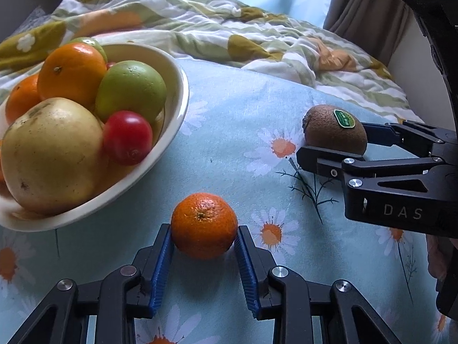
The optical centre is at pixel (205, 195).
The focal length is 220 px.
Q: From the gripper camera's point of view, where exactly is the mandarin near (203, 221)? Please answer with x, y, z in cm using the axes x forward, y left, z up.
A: [10.5, 0.1, -2.3]
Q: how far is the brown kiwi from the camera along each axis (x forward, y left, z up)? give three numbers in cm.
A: [14.5, -8.9, 3.6]
